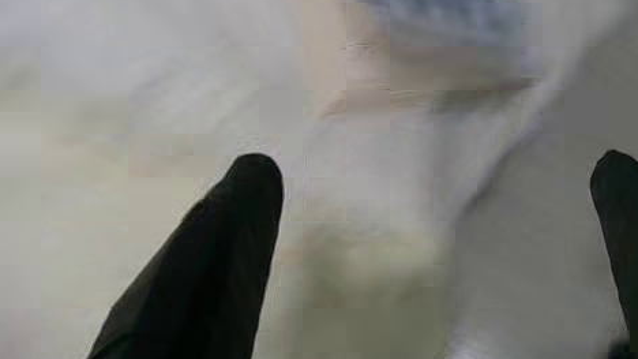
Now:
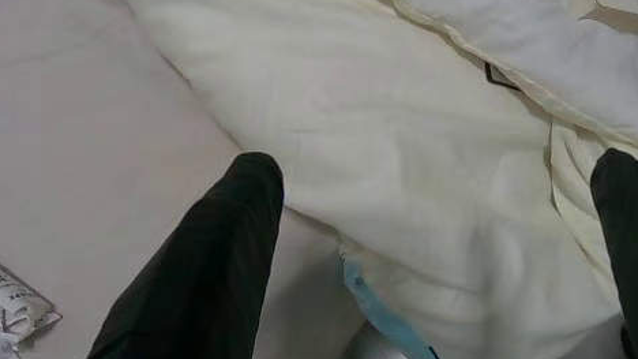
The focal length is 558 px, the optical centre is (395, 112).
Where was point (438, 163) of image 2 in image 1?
hidden
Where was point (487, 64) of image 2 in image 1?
hidden
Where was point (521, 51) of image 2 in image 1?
hidden
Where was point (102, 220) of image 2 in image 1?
out of view
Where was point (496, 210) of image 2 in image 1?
hidden
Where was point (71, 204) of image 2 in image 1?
out of view
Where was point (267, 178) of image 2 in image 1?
on the gripper
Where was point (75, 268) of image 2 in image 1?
out of view
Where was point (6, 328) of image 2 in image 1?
out of view
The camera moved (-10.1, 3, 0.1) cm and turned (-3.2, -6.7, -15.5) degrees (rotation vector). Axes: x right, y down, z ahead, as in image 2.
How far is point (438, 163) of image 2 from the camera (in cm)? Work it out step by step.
Match in image 1: hidden, so can't triangulate
Estimated depth ~ 23.6 cm
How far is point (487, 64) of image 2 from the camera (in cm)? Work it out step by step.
Match in image 1: hidden, so can't triangulate
Estimated depth ~ 25.8 cm
